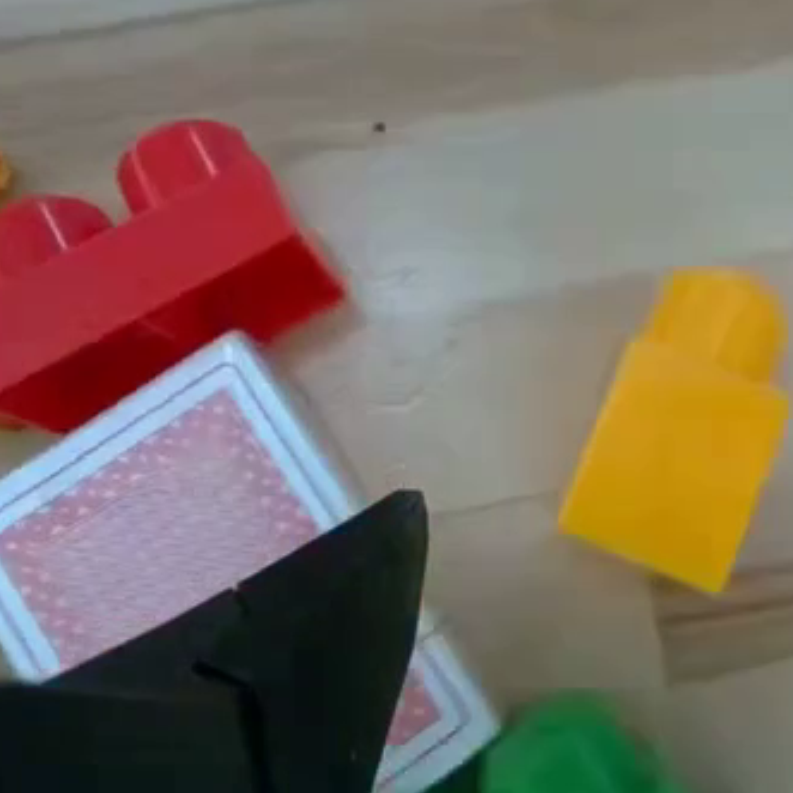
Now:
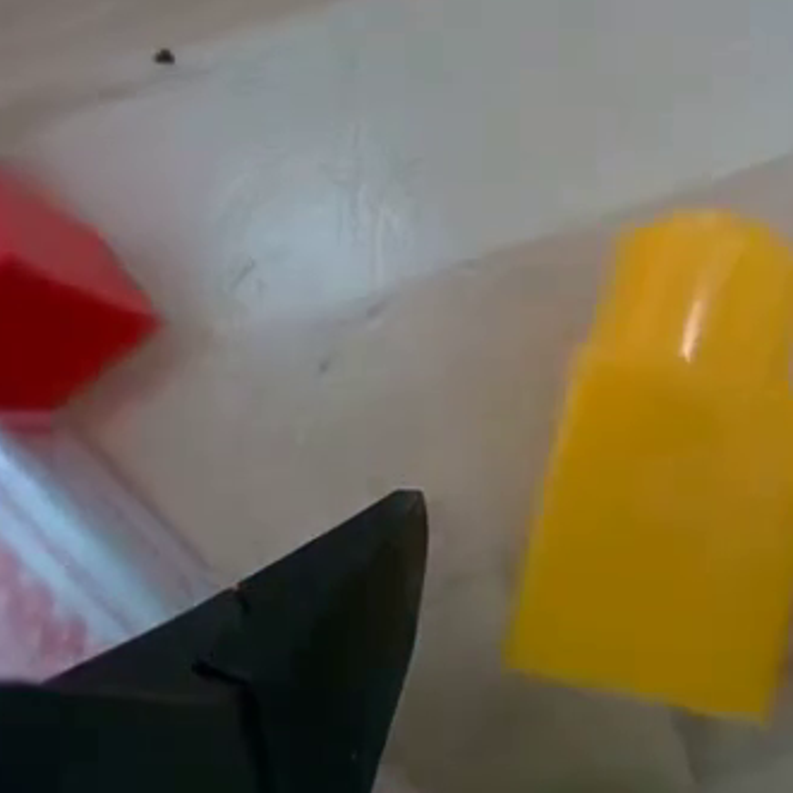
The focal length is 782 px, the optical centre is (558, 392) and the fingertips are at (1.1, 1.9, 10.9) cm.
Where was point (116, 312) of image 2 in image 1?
[330, 284]
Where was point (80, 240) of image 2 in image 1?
[312, 237]
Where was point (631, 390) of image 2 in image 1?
[664, 371]
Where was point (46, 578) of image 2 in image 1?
[265, 440]
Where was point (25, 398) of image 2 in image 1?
[259, 332]
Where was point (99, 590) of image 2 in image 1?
[297, 452]
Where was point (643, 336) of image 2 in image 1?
[675, 338]
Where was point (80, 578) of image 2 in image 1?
[286, 443]
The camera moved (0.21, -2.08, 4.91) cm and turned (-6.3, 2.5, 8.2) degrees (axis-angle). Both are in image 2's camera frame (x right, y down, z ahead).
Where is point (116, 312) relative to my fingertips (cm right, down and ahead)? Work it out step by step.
Same point in image 1: (330, 284)
Lens distortion: small
With the camera's turn undone = (330, 284) rotated by (6.3, -2.5, -8.2) degrees = (268, 230)
Parallax in x = 268 − 116 = 152 px
Pixels from centre = 268 − 558 = -290 px
Depth = (focal length × move right − pixels from centre × move ahead) / parallax = (782 × 0.21 − (-290) × 4.91) / 152 = (164.22 − (-1423.9)) / 152 = 1588.12 / 152 = 10.4 cm
Right of the camera = (x − centre x) × depth / focal length = (116 − 558) × 10.4 / 782 = -5.9 cm
Down from the camera = (y − centre y) × depth / focal length = (312 − 392) × 10.4 / 782 = -1.1 cm
From the fingertips = (right, down, depth) − fingertips = (-5.9, -1.1, 10.4) − (1.1, 1.9, 10.9) = (-7.0, -3.0, -0.5) cm
Is that point where the fingertips would close? no
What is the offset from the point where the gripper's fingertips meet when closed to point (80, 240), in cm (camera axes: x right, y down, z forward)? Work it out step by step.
Same point in image 1: (312, 237)
Lens distortion: small
With the camera's turn undone = (312, 237) rotated by (6.3, -2.5, -8.2) degrees = (240, 184)
Parallax in x = 240 − 80 = 160 px
Pixels from centre = 240 − 558 = -318 px
Depth = (focal length × move right − pixels from centre × move ahead) / parallax = (782 × 0.21 − (-318) × 4.91) / 160 = (164.22 − (-1561.38)) / 160 = 1725.6 / 160 = 10.8 cm
Right of the camera = (x − centre x) × depth / focal length = (80 − 558) × 10.8 / 782 = -6.6 cm
Down from the camera = (y − centre y) × depth / focal length = (240 − 392) × 10.8 / 782 = -2.1 cm
From the fingertips = (right, down, depth) − fingertips = (-6.6, -2.1, 10.8) − (1.1, 1.9, 10.9) = (-7.7, -4.0, -0.1) cm
Is that point where the fingertips would close? no
